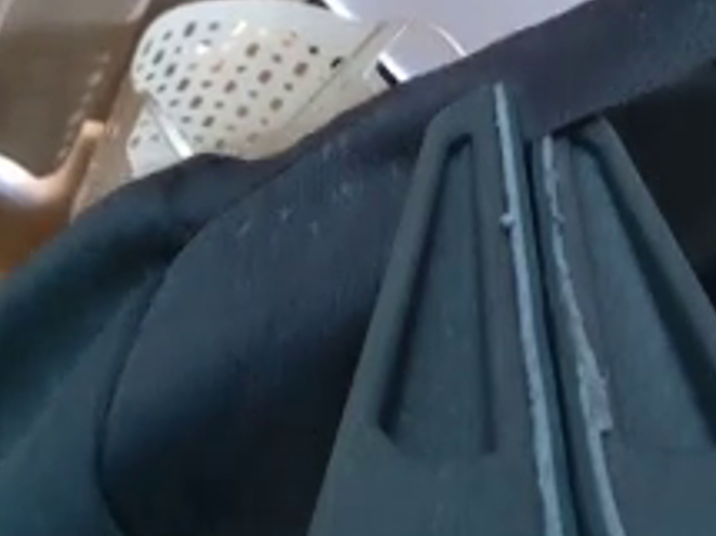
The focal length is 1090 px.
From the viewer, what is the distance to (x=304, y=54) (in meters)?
1.314

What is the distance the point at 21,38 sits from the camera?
1.093 meters

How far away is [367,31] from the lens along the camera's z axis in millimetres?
1319

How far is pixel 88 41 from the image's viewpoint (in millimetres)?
1170

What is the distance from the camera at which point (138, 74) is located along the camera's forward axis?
1171 mm
